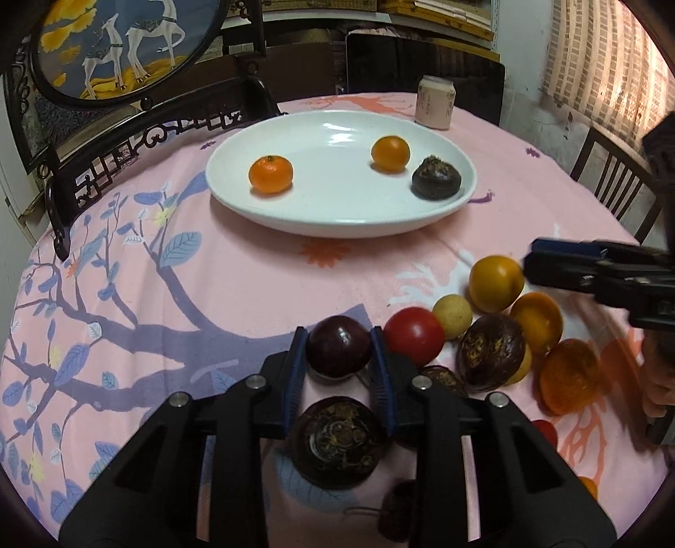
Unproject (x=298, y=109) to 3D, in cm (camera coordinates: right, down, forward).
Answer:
(-7.3, -30.0, 42.3)

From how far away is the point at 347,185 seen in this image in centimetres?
22.9

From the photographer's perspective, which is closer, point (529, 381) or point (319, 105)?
point (529, 381)

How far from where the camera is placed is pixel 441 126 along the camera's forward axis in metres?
0.367

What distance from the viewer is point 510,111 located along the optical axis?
3.672 feet

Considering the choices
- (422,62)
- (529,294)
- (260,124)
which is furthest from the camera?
(422,62)

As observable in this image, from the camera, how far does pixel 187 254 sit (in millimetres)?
172

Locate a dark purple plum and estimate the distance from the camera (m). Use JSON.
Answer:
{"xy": [338, 347], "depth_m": 0.104}

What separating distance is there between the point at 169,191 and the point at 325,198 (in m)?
0.189

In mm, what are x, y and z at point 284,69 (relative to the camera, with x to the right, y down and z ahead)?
(-216, -815, 820)

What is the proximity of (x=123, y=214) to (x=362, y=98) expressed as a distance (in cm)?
51.5

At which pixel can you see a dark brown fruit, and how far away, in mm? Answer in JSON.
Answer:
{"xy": [436, 177], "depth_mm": 207}

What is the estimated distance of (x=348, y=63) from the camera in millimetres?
818

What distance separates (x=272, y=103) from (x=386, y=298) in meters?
0.359

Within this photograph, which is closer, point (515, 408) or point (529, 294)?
point (515, 408)

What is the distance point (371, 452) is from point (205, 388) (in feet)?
0.289

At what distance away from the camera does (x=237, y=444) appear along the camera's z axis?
0.050 metres

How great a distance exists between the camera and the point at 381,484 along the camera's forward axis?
86 mm

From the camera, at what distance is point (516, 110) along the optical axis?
1.076m

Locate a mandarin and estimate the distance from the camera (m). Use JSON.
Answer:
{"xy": [270, 174], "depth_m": 0.197}
